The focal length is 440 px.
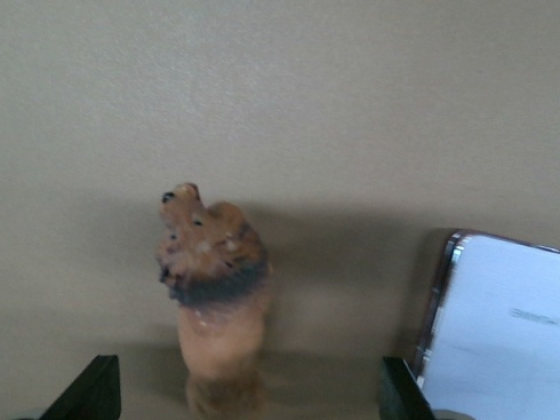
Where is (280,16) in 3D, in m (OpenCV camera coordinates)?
(0.000, -0.080, 0.181)

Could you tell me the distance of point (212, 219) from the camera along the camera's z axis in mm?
126

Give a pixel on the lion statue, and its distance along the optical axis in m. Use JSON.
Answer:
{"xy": [214, 315], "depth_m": 0.136}

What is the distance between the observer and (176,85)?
184mm

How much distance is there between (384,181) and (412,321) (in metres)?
0.064

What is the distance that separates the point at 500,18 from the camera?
7.18 inches

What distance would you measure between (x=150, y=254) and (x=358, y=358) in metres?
0.104

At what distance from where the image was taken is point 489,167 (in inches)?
7.49

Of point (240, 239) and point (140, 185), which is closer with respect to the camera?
point (240, 239)

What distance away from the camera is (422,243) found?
0.638ft

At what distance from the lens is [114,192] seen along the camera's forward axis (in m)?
0.190

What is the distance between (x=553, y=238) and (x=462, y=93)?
76 millimetres

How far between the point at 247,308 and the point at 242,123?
83mm

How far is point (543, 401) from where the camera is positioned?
19.3cm

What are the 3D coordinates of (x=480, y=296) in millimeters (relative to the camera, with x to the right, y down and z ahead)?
(84, 36, 186)

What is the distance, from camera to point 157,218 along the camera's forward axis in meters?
0.191

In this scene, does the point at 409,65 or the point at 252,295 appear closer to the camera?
the point at 252,295
